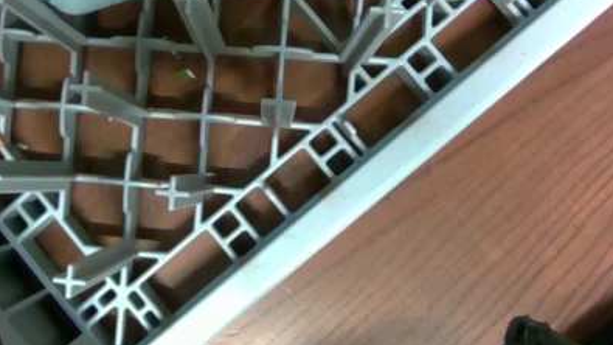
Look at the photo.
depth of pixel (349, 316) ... 11.3 inches.
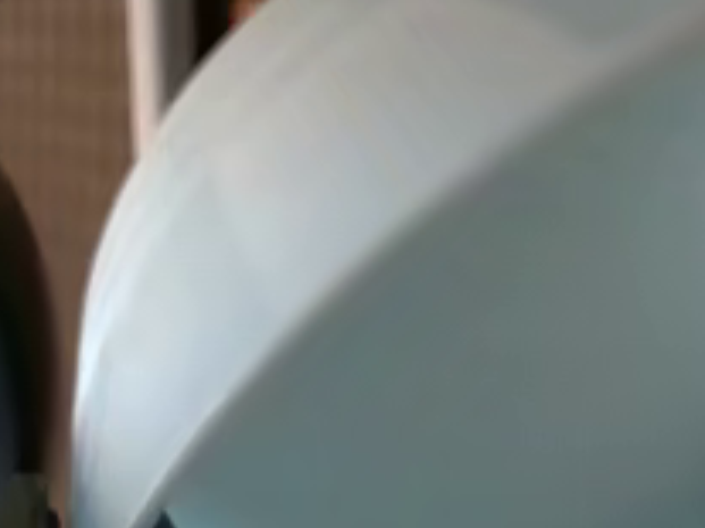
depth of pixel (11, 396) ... 18.7 inches.
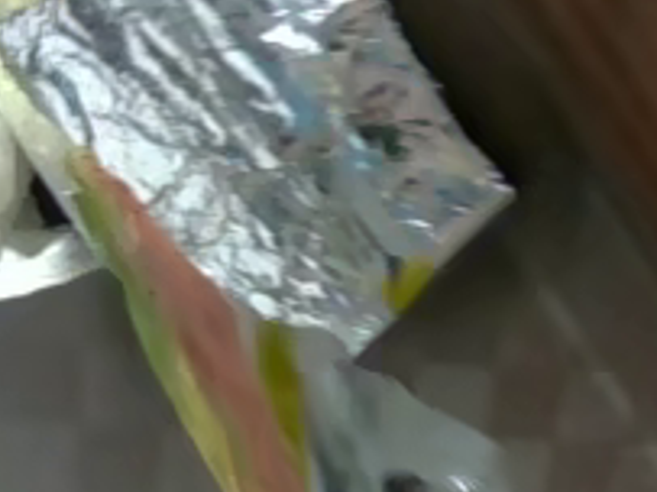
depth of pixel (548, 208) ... 6.3 inches.
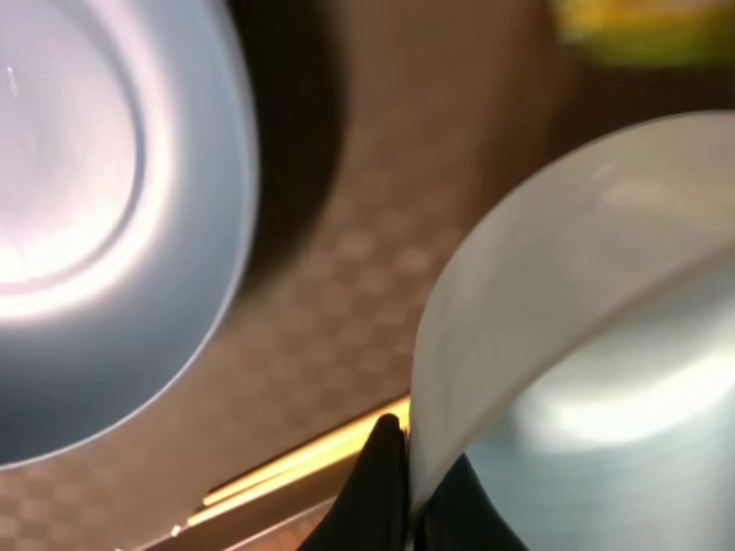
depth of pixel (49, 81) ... 6.6 inches.
